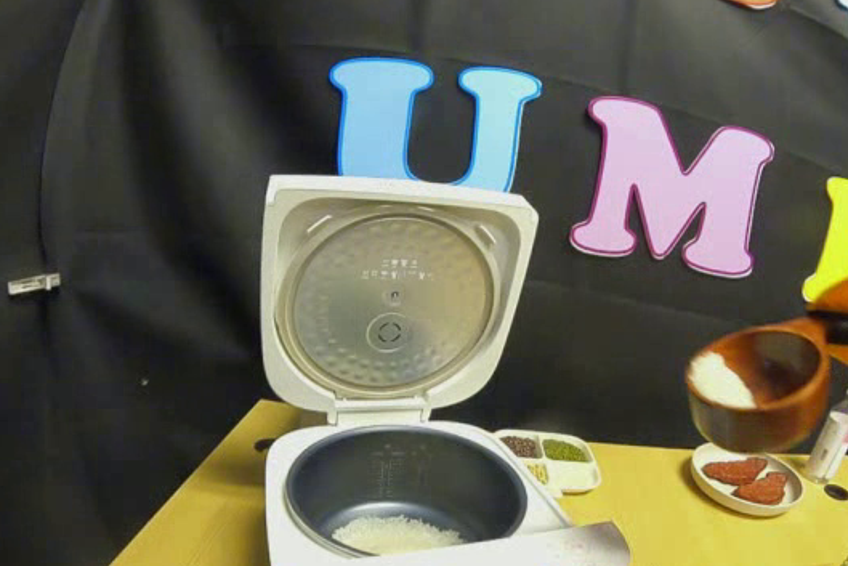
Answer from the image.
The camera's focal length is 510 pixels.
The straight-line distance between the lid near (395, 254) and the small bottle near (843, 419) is 77.0 centimeters.
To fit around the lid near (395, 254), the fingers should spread 23.3 centimeters.
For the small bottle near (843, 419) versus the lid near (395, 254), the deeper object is the small bottle.
